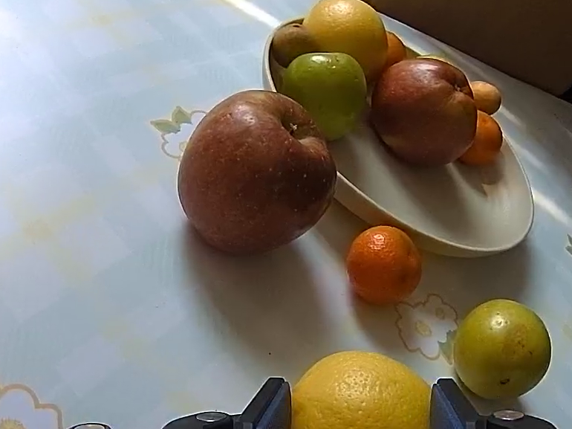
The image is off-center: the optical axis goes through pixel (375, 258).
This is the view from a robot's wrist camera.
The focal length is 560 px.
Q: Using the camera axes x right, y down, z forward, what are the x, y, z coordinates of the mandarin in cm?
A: (1.0, 0.2, 24.3)
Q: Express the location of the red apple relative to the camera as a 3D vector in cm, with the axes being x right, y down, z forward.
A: (-3.7, -3.1, 19.4)
